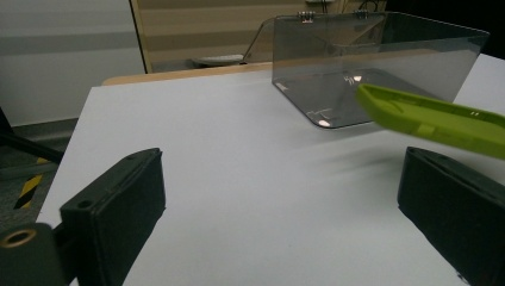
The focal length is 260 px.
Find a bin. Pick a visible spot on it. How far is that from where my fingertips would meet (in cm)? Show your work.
Where the fingertips would meet: pixel (275, 159), depth ~ 11.4 cm
Bin: pixel (380, 66), depth ~ 27.8 cm
Forward = object depth - fingertip depth = 27.8 - 11.4 = 16.4 cm
Right of the fingertips ~ 12.8 cm
Down from the fingertips ~ -9.0 cm
Straight-line distance = sqrt(forward**2 + right**2 + down**2) = sqrt(16.4**2 + 12.8**2 + (-9.0)**2) = 22.7 cm
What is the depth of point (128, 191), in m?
0.070
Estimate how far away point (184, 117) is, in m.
0.327
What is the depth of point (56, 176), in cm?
23.6
